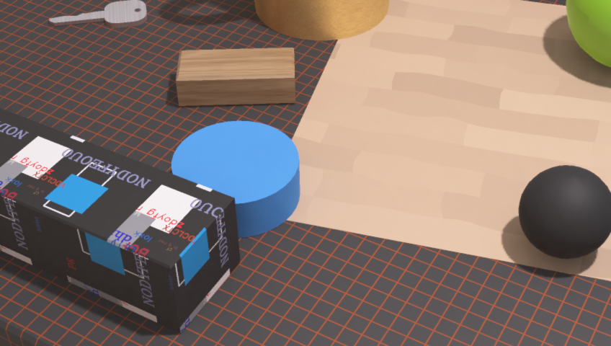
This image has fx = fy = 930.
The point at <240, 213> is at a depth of 0.406 m.
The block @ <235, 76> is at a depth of 0.478 m.
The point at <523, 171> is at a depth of 0.447 m.
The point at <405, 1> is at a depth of 0.565 m.
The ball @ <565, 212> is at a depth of 0.378 m.
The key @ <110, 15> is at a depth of 0.553 m.
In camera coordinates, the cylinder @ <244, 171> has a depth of 0.418 m.
